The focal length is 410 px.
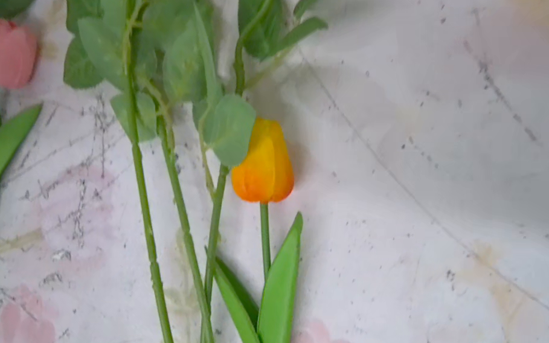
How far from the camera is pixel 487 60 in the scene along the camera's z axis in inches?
8.50

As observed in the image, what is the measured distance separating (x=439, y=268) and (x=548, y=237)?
5.5 centimetres

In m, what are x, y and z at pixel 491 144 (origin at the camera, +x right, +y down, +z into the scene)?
(0.115, -0.013, 0.211)

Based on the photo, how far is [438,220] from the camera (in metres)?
0.216

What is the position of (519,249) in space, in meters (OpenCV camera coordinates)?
(0.127, 0.038, 0.201)

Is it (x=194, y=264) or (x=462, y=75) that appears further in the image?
(x=194, y=264)

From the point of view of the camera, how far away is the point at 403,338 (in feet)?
0.707

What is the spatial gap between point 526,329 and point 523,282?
0.022 m

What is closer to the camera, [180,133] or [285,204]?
[285,204]

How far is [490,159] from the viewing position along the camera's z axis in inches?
8.27

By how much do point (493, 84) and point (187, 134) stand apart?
18.5 centimetres

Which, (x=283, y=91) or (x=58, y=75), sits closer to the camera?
(x=283, y=91)

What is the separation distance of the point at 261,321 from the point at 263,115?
0.382 feet

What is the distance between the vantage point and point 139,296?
275mm

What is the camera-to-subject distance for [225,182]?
0.247m

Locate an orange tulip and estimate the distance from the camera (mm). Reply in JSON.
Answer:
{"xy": [262, 163], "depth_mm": 221}

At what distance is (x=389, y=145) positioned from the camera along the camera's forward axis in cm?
22.9

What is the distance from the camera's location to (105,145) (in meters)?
0.296
